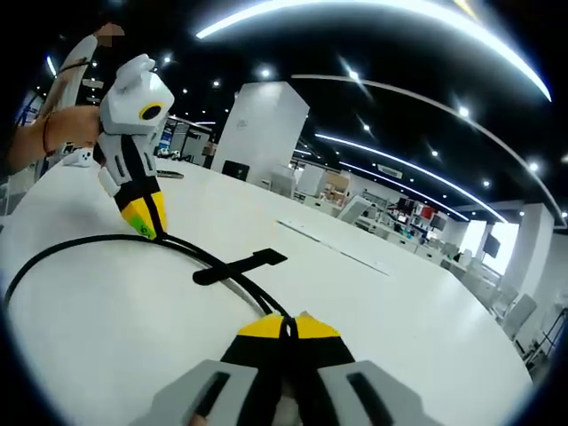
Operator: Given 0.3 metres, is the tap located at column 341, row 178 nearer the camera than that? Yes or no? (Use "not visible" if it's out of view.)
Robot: not visible
